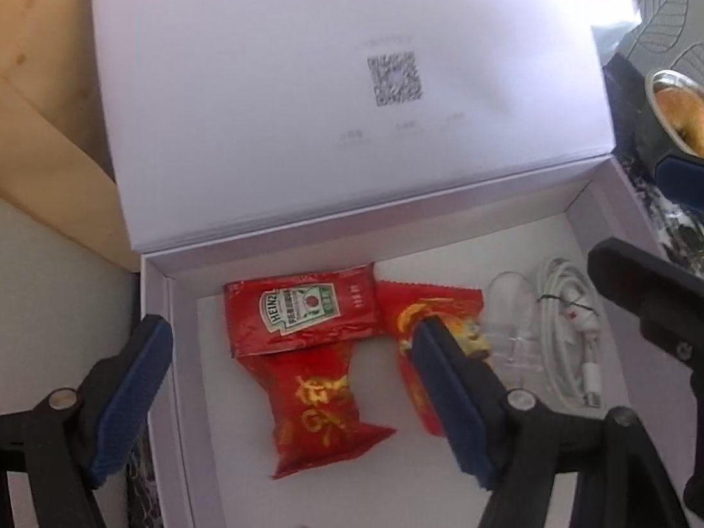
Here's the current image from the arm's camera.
- Euclidean the white box at <391, 503>–the small candy at <320, 427> (centimeters): 5.7
- the red Heinz ketchup packet at <306, 309> length (centimeters): 6.8
- the small candy at <320, 427> distance from viewpoint (centimeters): 13.5
